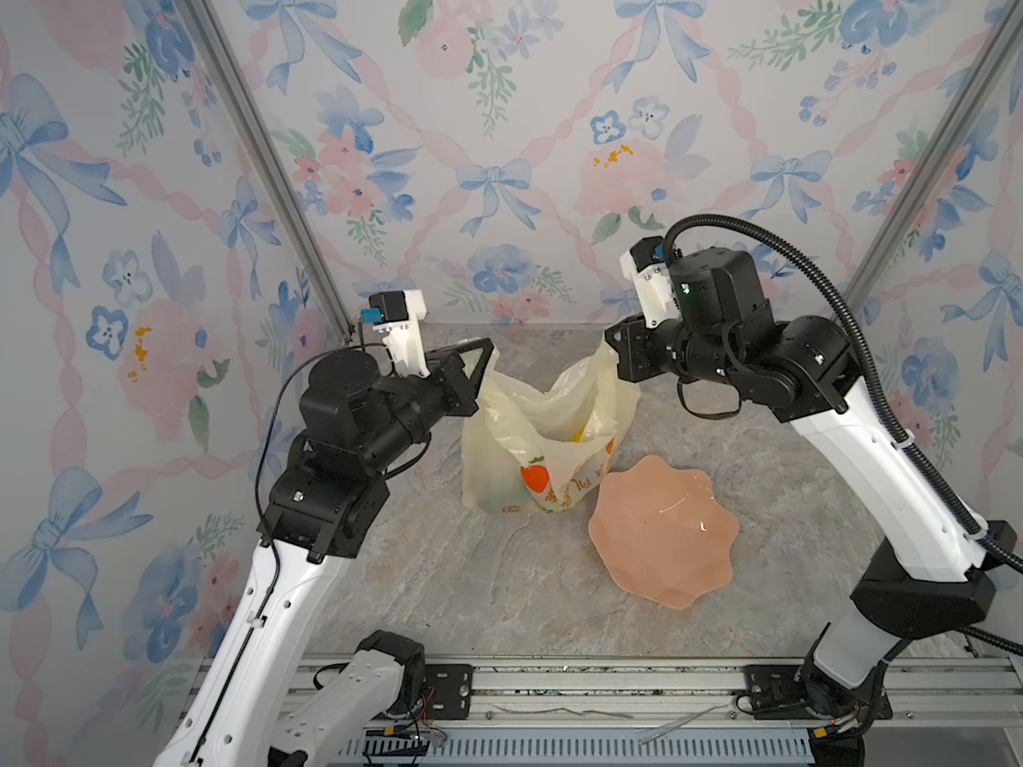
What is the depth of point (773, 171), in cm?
99.4
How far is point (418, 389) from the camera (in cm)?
52.1
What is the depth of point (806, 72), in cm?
85.8
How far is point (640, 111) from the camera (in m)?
0.91
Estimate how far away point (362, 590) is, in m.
0.85
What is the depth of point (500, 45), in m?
0.83
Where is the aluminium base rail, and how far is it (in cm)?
(527, 711), 74.4 cm
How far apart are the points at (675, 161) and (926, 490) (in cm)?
75.7
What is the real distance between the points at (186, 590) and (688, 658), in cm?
75.4
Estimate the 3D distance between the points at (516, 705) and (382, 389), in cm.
55.7
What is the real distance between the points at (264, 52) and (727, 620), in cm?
117.7
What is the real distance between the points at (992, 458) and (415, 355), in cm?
91.0
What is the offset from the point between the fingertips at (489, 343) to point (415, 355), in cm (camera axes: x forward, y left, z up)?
-8.7, 6.3, -1.9
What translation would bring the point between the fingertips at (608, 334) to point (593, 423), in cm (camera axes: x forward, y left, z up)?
10.8, 1.2, -12.1
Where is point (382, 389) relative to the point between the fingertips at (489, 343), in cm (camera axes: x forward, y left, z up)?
-16.1, 7.1, -5.2
